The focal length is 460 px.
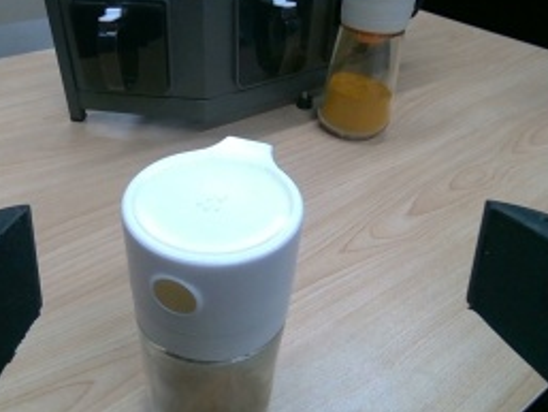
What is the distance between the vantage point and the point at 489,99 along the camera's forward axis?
1.954 feet

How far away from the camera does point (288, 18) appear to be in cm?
43.5

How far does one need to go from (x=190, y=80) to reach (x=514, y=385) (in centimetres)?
33.1

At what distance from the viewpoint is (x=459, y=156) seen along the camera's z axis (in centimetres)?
47.3

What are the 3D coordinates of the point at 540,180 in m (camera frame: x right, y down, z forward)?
(0.237, -0.024, 0.454)

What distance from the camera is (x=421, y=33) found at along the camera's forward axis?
0.790 meters

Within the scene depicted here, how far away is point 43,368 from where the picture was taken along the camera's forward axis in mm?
251

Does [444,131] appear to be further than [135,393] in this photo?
Yes

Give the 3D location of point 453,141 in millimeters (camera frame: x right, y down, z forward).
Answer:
(178, -65, 496)

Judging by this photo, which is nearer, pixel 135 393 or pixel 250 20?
pixel 135 393

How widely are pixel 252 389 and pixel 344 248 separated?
16.0 centimetres

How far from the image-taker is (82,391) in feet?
0.797

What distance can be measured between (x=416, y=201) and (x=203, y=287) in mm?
285

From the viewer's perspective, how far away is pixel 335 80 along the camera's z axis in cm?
47.3

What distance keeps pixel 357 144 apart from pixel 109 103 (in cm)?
25.2

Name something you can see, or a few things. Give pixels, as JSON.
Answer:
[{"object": "pour spout", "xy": [175, 295]}]

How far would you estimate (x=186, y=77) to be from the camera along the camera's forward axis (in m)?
0.420

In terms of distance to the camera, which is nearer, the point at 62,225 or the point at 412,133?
the point at 62,225
